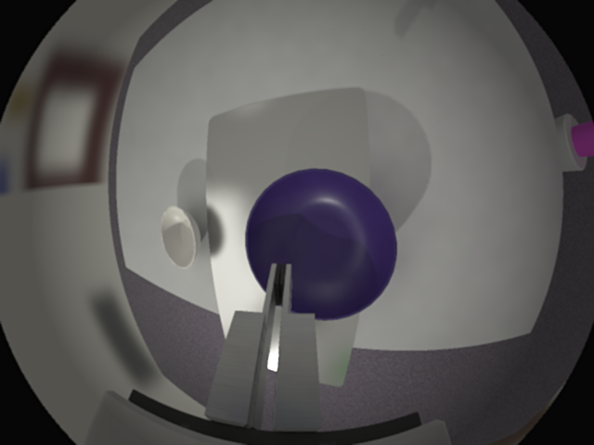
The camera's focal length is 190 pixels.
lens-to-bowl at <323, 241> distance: 22.4 centimetres
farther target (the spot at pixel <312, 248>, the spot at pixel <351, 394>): The spot at pixel <351, 394>
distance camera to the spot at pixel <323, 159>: 21.4 centimetres
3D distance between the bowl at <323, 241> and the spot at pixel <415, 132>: 16.7 centimetres
